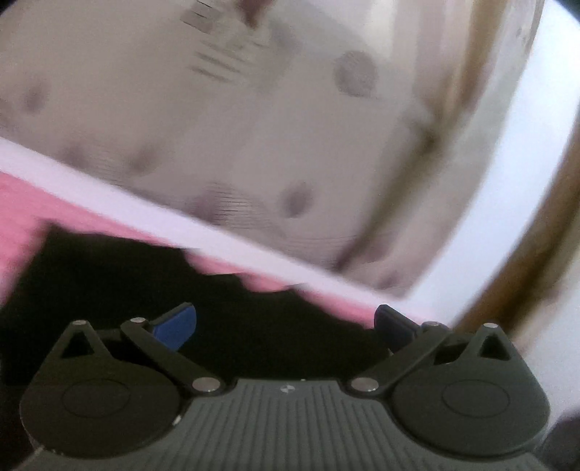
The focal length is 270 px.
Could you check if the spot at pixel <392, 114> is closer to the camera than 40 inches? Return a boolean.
true
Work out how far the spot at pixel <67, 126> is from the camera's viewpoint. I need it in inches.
The distance between the lens and the spot at pixel <67, 126> is 11.6 inches.
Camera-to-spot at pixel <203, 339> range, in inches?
Relative to the camera, the spot at pixel <203, 339> sits at a depth of 8.8 inches.
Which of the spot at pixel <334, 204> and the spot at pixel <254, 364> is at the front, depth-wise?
The nearer to the camera, of the spot at pixel <334, 204> and the spot at pixel <254, 364>, is the spot at pixel <254, 364>.
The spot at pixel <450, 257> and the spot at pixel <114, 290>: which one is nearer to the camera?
Of the spot at pixel <450, 257> and the spot at pixel <114, 290>, the one in front from the camera's view is the spot at pixel <114, 290>.
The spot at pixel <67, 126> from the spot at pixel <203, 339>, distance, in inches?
As the crow flies, the spot at pixel <67, 126> to the spot at pixel <203, 339> is 15.5 inches.
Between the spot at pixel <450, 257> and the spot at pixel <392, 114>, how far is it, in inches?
The direct distance between the spot at pixel <392, 114> and the spot at pixel <450, 257> works out to 17.2 inches.
